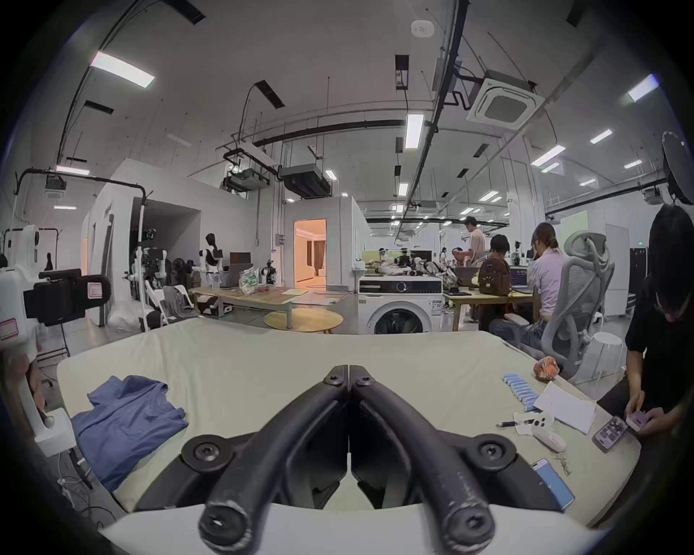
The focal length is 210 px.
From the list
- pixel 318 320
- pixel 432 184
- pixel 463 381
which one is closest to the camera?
pixel 463 381

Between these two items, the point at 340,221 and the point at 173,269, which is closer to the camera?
the point at 173,269

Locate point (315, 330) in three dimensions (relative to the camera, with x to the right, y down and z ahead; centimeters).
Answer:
(-25.9, 43.0, 163.1)

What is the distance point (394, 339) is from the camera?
3.356 ft

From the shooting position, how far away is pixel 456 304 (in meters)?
1.275

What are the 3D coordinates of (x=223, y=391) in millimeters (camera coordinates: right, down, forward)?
(-377, 348, 495)

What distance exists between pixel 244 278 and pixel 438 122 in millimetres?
6630

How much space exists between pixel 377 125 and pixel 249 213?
4.537 m

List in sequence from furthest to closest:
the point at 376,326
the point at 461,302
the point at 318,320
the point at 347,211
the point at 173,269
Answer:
1. the point at 347,211
2. the point at 173,269
3. the point at 318,320
4. the point at 376,326
5. the point at 461,302

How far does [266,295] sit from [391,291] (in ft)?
2.836

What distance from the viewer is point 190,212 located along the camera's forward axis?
400.4 centimetres

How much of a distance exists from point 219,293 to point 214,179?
5690 millimetres

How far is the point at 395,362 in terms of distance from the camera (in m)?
0.752

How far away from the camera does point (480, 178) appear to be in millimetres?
6324

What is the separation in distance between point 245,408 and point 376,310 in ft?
3.490

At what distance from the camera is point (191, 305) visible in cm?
189.3

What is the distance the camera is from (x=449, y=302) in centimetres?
127.2

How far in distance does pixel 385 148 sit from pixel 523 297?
22.986 feet

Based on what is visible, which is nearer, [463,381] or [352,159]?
[463,381]

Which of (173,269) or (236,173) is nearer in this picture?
(173,269)

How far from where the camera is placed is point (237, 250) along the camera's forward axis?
532.3 cm

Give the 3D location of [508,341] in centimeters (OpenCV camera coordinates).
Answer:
(106.6, 42.3, 104.7)

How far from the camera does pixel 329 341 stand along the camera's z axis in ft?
3.318
